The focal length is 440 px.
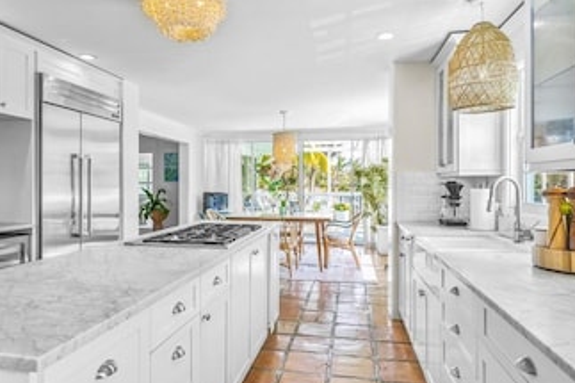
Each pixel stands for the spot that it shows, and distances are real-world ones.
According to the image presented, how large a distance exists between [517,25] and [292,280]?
3.68 metres

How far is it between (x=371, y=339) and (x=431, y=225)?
110cm

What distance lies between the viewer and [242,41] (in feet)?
11.3

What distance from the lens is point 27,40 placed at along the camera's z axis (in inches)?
127

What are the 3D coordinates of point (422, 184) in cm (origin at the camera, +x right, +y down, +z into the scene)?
(120, -7, 399)

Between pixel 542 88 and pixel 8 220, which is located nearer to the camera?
pixel 542 88

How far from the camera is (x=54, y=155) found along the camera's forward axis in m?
3.42

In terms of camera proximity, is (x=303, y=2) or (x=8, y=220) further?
(x=8, y=220)

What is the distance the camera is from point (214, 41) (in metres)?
3.46

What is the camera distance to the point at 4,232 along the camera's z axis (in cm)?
302

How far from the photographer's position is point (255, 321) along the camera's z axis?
9.54ft

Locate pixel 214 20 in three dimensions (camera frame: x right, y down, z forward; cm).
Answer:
(-37, -85, 216)

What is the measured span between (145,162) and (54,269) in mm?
7992

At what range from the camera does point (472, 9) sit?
9.41ft

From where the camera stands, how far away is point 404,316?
3.73 metres

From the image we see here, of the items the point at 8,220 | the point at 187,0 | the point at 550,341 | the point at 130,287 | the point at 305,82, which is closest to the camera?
the point at 550,341

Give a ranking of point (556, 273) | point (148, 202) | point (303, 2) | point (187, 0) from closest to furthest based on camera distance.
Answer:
point (556, 273), point (187, 0), point (303, 2), point (148, 202)

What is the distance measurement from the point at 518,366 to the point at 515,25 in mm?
2642

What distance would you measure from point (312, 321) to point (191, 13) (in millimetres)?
2801

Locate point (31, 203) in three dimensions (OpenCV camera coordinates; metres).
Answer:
(-1.95, 0.09, 3.23)

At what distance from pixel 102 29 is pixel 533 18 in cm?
271

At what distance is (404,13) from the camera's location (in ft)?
9.55

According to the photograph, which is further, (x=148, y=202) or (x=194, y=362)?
(x=148, y=202)
